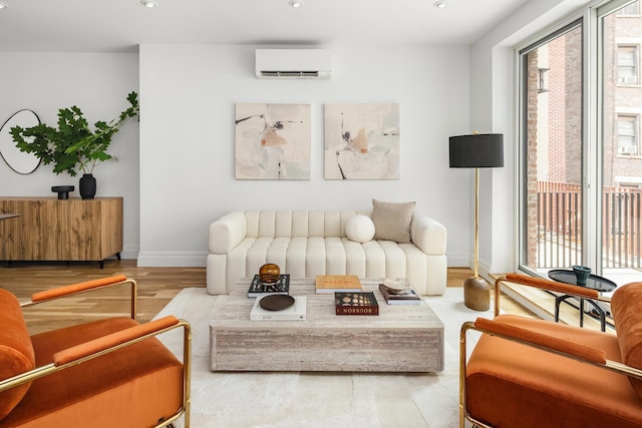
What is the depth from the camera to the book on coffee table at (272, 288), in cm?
243.8
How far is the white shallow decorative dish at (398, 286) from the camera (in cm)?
239.8
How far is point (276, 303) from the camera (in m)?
2.160
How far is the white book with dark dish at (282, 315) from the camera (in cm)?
203.9
